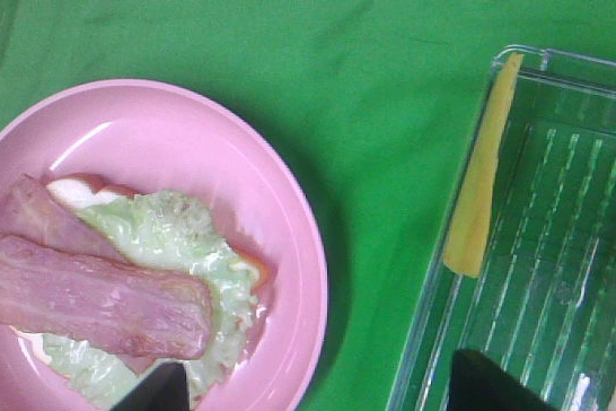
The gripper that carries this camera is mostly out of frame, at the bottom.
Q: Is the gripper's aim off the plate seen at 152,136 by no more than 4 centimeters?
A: No
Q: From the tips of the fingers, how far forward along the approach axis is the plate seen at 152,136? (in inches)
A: 8.2 inches
